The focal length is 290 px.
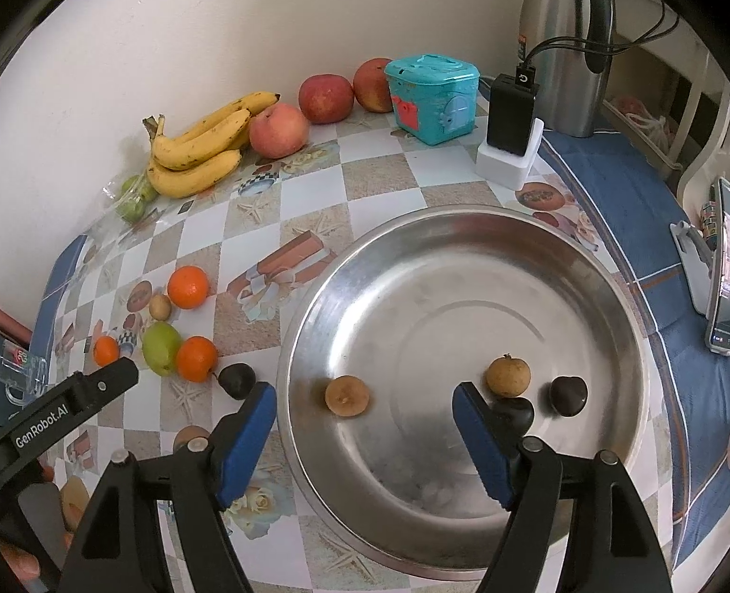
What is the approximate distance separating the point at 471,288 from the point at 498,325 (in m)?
0.032

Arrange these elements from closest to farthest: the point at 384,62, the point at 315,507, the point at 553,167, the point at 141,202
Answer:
the point at 315,507, the point at 553,167, the point at 384,62, the point at 141,202

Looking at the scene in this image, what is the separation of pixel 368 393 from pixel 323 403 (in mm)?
30

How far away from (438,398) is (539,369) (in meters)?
0.071

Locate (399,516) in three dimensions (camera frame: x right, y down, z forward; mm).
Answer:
(20, 128, 132)

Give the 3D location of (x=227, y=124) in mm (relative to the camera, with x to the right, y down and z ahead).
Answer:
(-168, -215, 283)

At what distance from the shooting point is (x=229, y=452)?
0.065 m

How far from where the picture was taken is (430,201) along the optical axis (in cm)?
23.8

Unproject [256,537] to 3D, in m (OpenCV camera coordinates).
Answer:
(-0.077, 0.168, 0.139)

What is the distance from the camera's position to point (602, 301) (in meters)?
0.148

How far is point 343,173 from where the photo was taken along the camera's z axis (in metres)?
0.275

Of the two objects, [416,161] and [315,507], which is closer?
[315,507]

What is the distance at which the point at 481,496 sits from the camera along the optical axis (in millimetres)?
133

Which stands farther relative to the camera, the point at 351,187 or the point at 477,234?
the point at 351,187

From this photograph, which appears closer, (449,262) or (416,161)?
(449,262)

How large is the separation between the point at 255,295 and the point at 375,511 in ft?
0.611

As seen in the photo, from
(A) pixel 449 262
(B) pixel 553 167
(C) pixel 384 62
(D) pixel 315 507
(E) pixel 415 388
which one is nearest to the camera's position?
(D) pixel 315 507

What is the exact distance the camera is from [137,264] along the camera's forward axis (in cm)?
29.3

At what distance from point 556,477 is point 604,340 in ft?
0.488

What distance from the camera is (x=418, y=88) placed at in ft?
0.710

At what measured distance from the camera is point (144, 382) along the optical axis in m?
0.215

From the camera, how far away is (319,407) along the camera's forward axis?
0.545 feet

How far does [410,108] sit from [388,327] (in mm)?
223
